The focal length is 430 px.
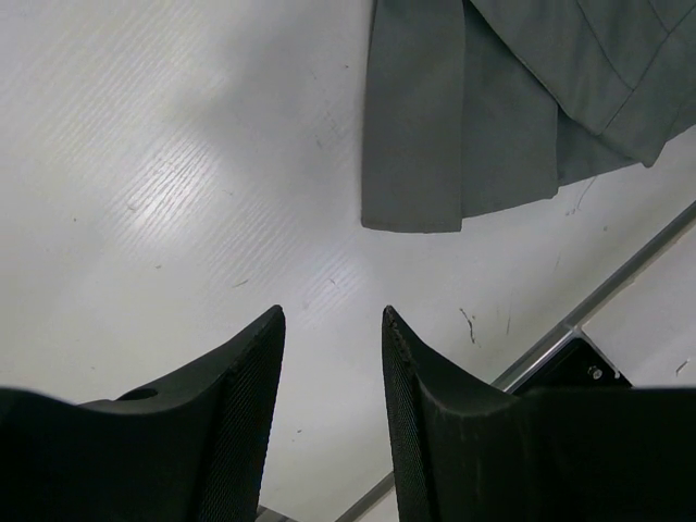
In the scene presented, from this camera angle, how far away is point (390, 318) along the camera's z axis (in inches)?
5.07

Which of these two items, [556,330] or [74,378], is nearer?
[74,378]

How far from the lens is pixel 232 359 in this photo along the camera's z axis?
0.095m

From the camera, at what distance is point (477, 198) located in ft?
1.007

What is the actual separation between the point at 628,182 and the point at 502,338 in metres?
0.164

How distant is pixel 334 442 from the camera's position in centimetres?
39.4

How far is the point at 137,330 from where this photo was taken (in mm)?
313

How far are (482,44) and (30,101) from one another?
0.271m

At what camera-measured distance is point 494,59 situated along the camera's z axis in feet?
0.876

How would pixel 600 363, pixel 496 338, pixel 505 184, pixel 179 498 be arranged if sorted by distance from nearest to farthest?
pixel 179 498, pixel 505 184, pixel 496 338, pixel 600 363

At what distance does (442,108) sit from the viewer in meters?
0.267

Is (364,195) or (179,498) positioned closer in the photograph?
(179,498)

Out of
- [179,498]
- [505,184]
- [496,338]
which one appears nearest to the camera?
[179,498]

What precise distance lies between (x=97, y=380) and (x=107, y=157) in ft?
0.562

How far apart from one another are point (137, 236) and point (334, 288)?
14.3 cm

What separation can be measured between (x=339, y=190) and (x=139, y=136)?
13.1 cm

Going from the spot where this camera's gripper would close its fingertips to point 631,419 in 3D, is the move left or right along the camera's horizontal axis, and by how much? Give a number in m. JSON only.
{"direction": "right", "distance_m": 0.028}

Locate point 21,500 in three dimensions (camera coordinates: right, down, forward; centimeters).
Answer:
(-2.7, 1.9, 3.5)

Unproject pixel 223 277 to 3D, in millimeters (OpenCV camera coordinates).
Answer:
(-90, 9, 310)

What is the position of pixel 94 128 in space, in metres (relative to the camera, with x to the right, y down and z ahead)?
(-0.154, -0.082, 0.256)

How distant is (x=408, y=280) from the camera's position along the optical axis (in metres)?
0.339

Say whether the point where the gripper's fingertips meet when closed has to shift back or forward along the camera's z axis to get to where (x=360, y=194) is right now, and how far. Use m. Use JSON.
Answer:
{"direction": "forward", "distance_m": 0.154}

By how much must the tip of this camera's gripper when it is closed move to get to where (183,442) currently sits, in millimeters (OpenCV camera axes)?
(-16, 8, -91)

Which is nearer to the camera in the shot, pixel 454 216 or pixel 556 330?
pixel 454 216

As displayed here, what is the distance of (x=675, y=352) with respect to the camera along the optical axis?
0.427 m

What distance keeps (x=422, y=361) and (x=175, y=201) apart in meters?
0.237

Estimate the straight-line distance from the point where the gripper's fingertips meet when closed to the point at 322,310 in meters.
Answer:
0.188
